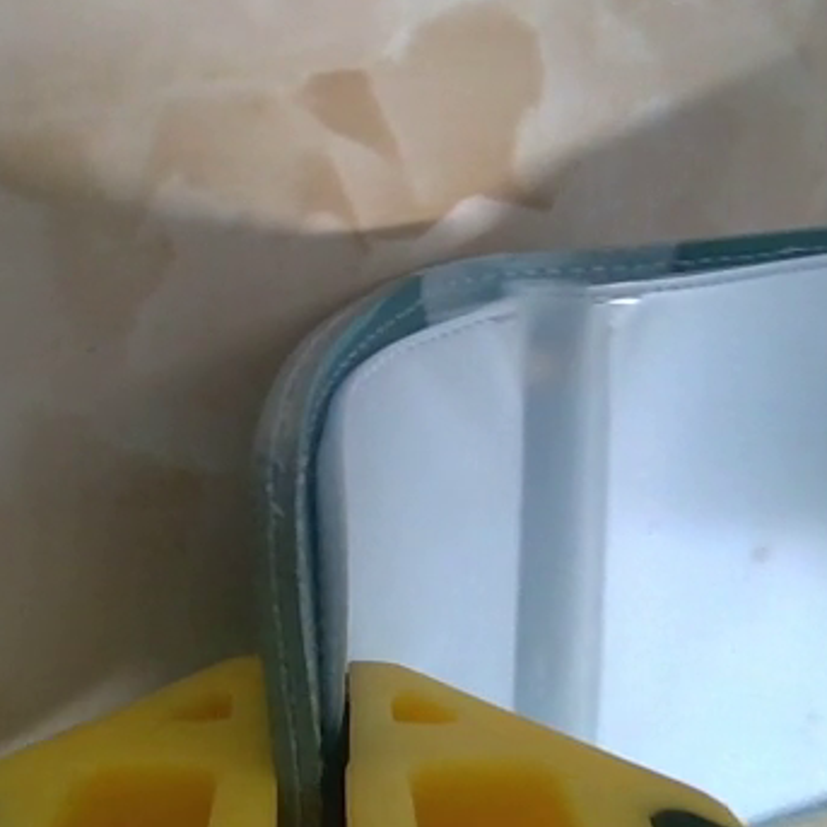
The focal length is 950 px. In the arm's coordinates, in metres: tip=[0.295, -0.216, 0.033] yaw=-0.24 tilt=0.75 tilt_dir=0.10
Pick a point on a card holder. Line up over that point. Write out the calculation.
Card holder: at (685, 500)
Spot straight below the gripper: (200, 632)
Gap right in the image ≈ 0.065 m
Gap up in the image ≈ 0.007 m
Image right, in the arm's axes = (cos(yaw), sin(yaw)) = (cos(-0.24), sin(-0.24)) = (0.971, -0.238)
Image up, in the arm's axes = (-sin(yaw), cos(yaw)) = (0.238, 0.971)
Move = gap right · image right + gap up · image up = 0.065 · (0.971, -0.238) + 0.007 · (0.238, 0.971) = (0.065, -0.009) m
New position = tip + move = (0.295, -0.216) + (0.065, -0.009) = (0.360, -0.225) m
Length of the move = √(0.065² + (-0.009)²) = 0.066 m
Lined up already (within 0.02 m)? 0.066 ≥ 0.02, so no
